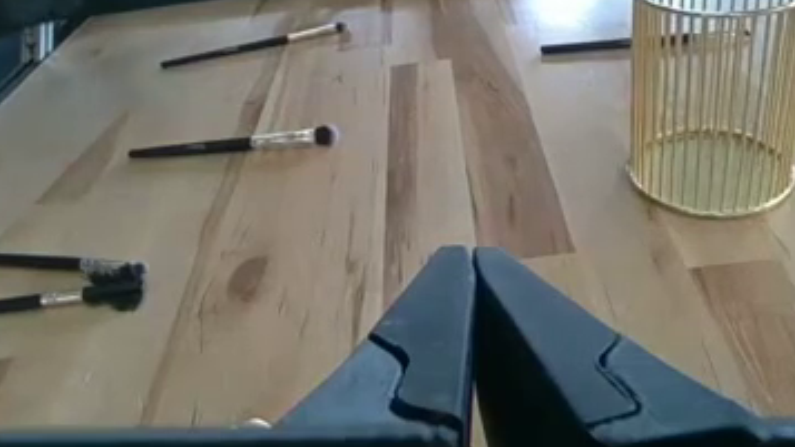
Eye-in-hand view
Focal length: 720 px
What is the distance that the fingertips are from the cup at <718, 83>, in cm? Digits only. 23
